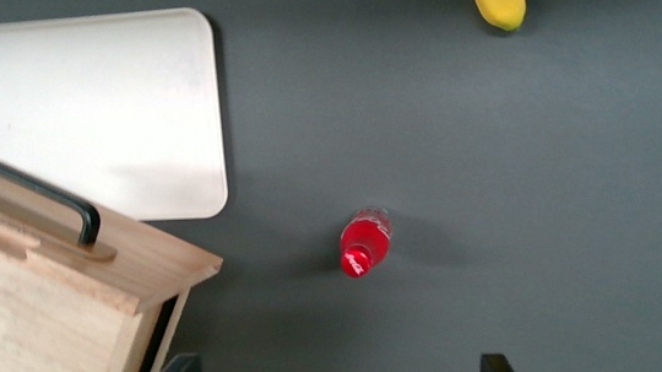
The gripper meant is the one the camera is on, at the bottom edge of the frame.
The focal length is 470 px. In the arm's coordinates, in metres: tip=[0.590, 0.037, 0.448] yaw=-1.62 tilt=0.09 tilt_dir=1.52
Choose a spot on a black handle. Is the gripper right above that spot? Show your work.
Black handle: at (86, 211)
Going straight down, the gripper lands at: (392, 195)
Gap right in the image ≈ -0.231 m
Gap up in the image ≈ 0.021 m, ignoring height (the point only appears below the landing spot because of the viewpoint)
Image right, in the arm's axes = (cos(yaw), sin(yaw)) = (cos(-1.62), sin(-1.62)) = (-0.049, -0.999)
Image up, in the arm's axes = (-sin(yaw), cos(yaw)) = (0.999, -0.049)
Move = gap right × image right + gap up × image up = -0.231 × (-0.049, -0.999) + 0.021 × (0.999, -0.049) = (0.032, 0.230) m
Target = tip + move = (0.590, 0.037) + (0.032, 0.230) = (0.622, 0.267) m
Distance to move = √(0.032² + 0.230²) = 0.232 m
Lined up (within 0.02 m)? 0.232 ≥ 0.02, so no
